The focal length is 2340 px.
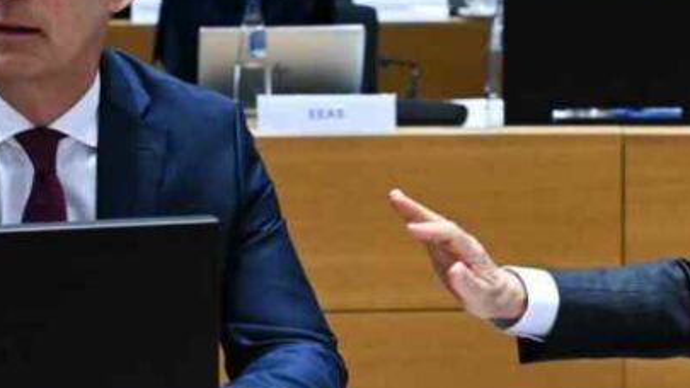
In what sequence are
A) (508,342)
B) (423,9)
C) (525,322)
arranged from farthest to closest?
(423,9)
(508,342)
(525,322)

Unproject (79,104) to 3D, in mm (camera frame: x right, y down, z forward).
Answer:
(-289, -98, 2579)

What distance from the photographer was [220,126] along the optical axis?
259 centimetres

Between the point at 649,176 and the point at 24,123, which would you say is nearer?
the point at 24,123

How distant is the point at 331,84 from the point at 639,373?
844 mm

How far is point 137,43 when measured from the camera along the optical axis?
664cm

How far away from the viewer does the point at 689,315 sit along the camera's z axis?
270 cm

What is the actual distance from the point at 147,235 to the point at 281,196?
2.52 metres

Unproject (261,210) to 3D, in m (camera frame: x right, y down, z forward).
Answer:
(-0.09, 0.02, 2.62)

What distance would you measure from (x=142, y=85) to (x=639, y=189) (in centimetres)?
186

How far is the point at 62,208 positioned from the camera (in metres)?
2.57

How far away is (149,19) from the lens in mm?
6766

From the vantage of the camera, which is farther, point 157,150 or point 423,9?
point 423,9

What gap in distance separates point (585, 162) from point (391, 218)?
374 mm

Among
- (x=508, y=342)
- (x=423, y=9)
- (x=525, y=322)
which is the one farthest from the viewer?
(x=423, y=9)

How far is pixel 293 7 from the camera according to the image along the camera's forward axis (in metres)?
5.32

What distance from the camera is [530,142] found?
429 cm

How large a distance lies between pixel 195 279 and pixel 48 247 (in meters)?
0.11

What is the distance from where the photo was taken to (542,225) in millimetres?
4320

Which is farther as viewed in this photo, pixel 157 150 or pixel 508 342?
pixel 508 342

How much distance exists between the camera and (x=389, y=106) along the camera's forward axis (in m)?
4.33

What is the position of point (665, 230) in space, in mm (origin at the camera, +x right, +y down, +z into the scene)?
(593, 69, 4310)

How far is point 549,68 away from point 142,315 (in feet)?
8.85
